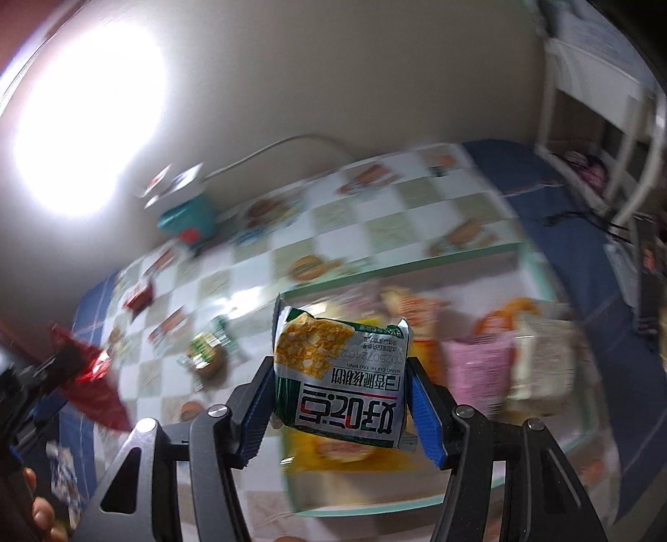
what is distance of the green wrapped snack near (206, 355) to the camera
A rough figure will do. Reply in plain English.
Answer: The green wrapped snack near (206, 355) appears at a camera distance of 0.27 m.
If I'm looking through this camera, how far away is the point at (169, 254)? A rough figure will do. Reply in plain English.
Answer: The depth of the point at (169, 254) is 0.43 m.
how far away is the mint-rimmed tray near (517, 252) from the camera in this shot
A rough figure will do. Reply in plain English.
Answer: In camera coordinates, the mint-rimmed tray near (517, 252) has a depth of 0.24 m.
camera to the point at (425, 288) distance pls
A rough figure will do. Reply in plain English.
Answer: Along the camera's viewing axis, the point at (425, 288) is 0.27 m out.
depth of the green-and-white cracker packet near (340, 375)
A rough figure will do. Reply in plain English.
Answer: From where the picture was taken, the green-and-white cracker packet near (340, 375) is about 0.10 m away.
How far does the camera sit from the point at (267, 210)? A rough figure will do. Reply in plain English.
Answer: The point at (267, 210) is at a depth of 0.40 m.
